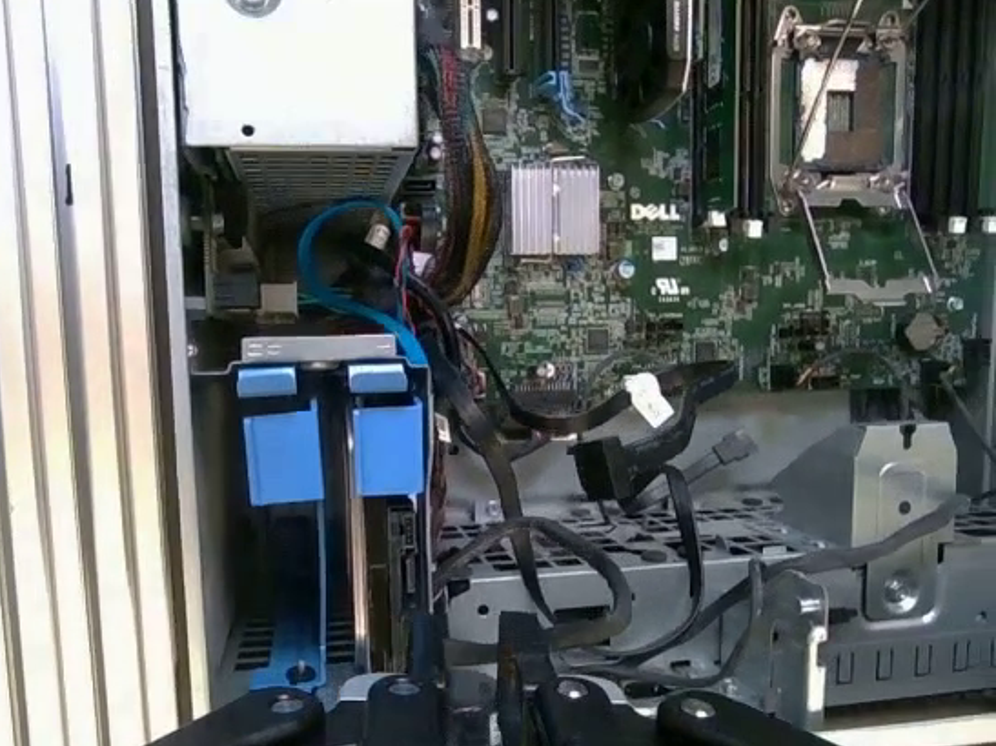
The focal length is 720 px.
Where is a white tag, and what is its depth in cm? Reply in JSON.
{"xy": [641, 384], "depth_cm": 25.5}
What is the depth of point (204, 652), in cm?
20.2
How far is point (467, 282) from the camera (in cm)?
28.2
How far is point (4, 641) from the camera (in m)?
0.19
